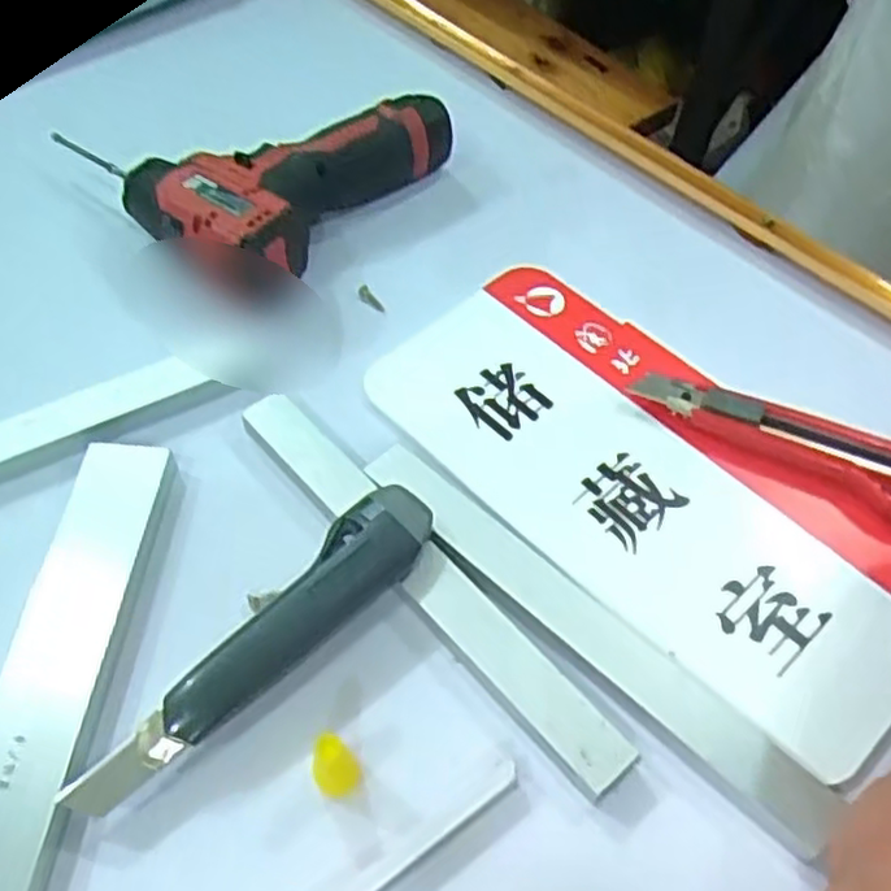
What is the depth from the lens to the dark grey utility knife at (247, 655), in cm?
36.7
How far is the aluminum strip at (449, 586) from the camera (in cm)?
39.5
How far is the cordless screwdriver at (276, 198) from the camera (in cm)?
52.9
